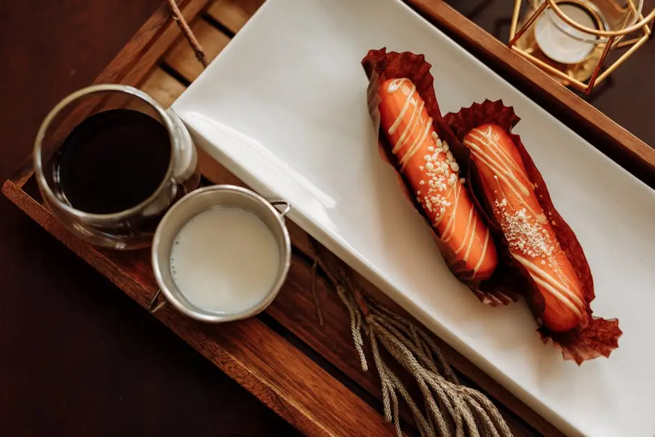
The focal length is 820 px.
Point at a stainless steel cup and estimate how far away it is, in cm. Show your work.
Position in the image: (203, 205)
Edges: (157, 283), (283, 201)
Size in pixels = √((283 − 157)² + (283 − 201)²) = 150 px
True size ≈ 7.5 cm
Distance from the camera = focal length × true size / size in pixels = 820 × 7.5 / 150 = 41.0 cm
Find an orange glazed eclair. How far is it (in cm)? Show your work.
Position in the image: (526, 226)
Edges: (479, 127), (573, 327)
Size in pixels = √((573 − 479)² + (327 − 127)²) = 221 px
True size ≈ 11.6 cm
Distance from the camera = focal length × true size / size in pixels = 820 × 11.6 / 221 = 43.0 cm
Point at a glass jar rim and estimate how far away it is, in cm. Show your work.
Position in the image: (74, 99)
Edges: (47, 199), (156, 100)
Size in pixels = √((156 − 47)² + (199 − 100)²) = 147 px
True size ≈ 6.8 cm
Distance from the camera = focal length × true size / size in pixels = 820 × 6.8 / 147 = 37.9 cm
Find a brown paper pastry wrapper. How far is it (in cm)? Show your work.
Position in the image: (589, 328)
Edges: (472, 106), (595, 357)
Size in pixels = √((595 − 472)² + (357 − 106)²) = 280 px
True size ≈ 14.9 cm
Distance from the camera = focal length × true size / size in pixels = 820 × 14.9 / 280 = 43.6 cm
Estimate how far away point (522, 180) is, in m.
0.436
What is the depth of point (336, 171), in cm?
45.5
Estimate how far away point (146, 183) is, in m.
0.402
